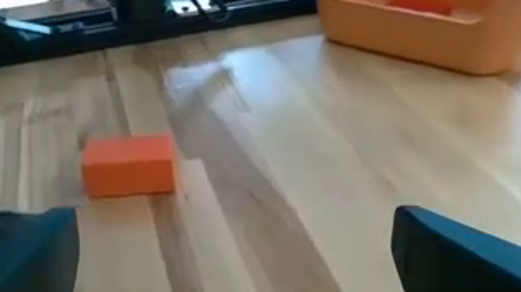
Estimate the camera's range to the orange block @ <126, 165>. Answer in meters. Approximately 0.353 m.
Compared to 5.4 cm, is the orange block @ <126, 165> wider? No.
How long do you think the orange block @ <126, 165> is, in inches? Approximately 2.4 in.
